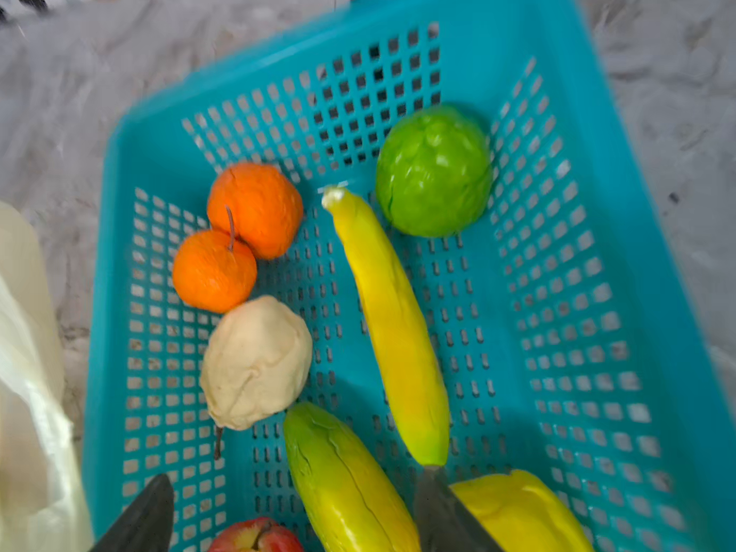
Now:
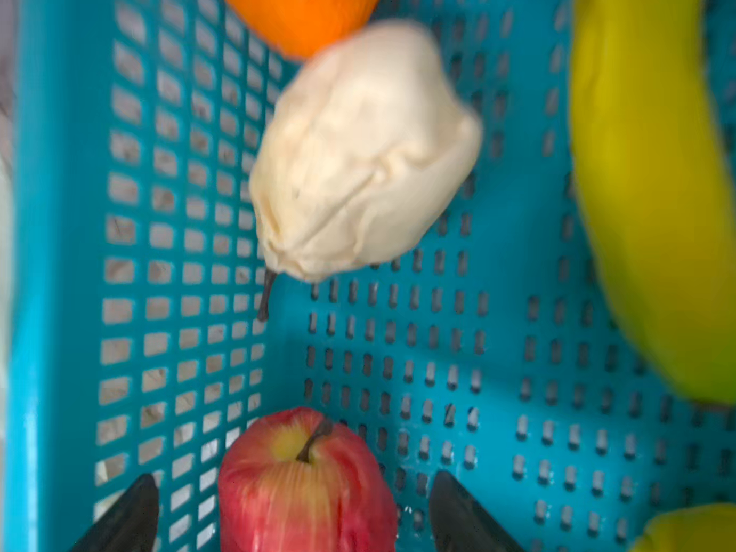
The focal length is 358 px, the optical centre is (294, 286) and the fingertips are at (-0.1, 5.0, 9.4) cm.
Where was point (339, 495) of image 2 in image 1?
out of view
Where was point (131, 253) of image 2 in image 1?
[137, 434]
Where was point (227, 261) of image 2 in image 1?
[193, 425]
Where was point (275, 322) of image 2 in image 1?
[230, 460]
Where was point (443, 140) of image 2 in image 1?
[284, 351]
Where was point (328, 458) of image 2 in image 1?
[266, 546]
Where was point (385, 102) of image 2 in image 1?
[250, 340]
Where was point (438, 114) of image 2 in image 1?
[278, 340]
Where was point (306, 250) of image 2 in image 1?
[232, 414]
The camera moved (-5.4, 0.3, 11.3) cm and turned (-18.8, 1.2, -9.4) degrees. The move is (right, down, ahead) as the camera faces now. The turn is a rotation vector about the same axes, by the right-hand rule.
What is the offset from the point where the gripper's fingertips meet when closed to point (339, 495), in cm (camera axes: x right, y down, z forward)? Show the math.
Same point in image 1: out of view, so can't triangulate
Estimated depth ~ 11.2 cm
Right of the camera ~ 1.4 cm
Down from the camera ~ 6.1 cm
From the fingertips = (right, down, depth) - fingertips = (1.4, 6.1, 11.2) - (-0.1, 5.0, 9.4) = (1.5, 1.1, 1.8) cm
Between the fingers? maybe
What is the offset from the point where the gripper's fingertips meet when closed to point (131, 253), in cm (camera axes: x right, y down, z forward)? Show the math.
Same point in image 1: (137, 434)
Lens distortion: small, but non-square pixels can throw off triangulation
Estimated depth ~ 10.2 cm
Right of the camera = (x - centre x) * depth / focal length = (131 - 294) * 10.2 / 358 = -4.6 cm
Down from the camera = (y - centre y) * depth / focal length = (253 - 286) * 10.2 / 358 = -0.9 cm
From the fingertips = (right, down, depth) - fingertips = (-4.6, -0.9, 10.2) - (-0.1, 5.0, 9.4) = (-4.5, -5.9, 0.8) cm
Between the fingers? no
